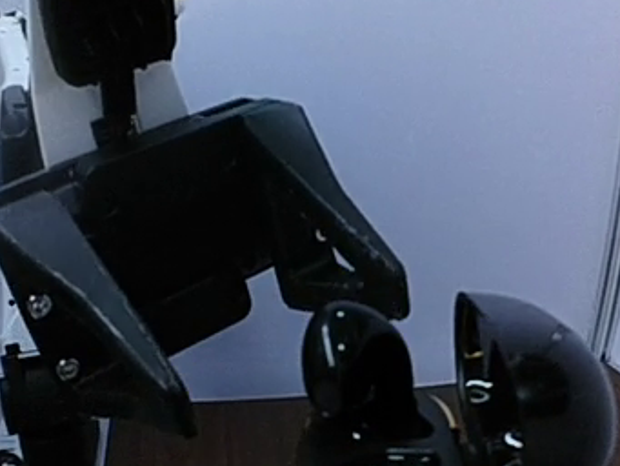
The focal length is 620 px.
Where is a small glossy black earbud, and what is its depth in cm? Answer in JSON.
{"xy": [357, 363], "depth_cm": 8.5}
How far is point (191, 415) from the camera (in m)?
0.120
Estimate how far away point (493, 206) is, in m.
0.829
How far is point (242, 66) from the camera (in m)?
0.679
